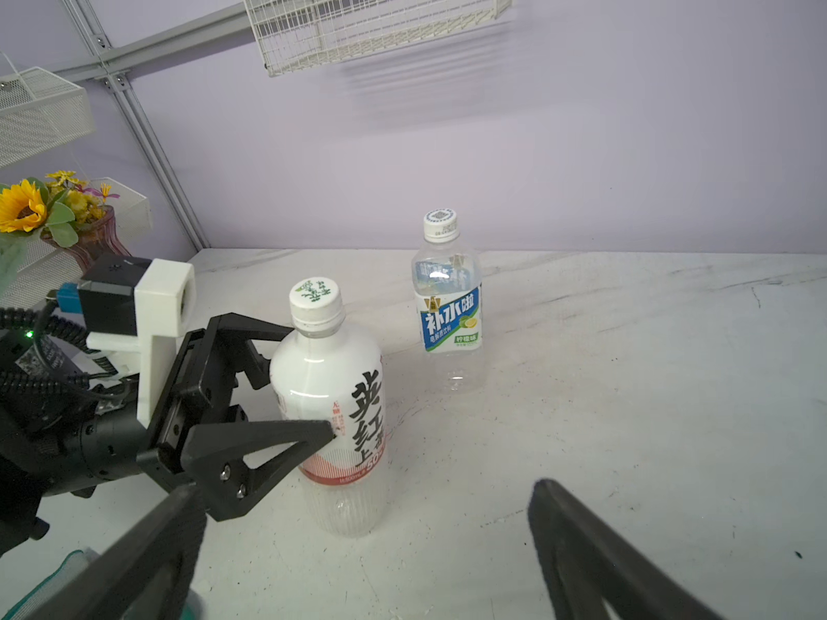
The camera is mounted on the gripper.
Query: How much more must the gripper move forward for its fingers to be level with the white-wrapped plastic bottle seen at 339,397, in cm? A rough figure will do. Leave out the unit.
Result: 10
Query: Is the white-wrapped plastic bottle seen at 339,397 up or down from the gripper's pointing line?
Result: down
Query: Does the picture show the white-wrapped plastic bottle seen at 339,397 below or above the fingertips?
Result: above
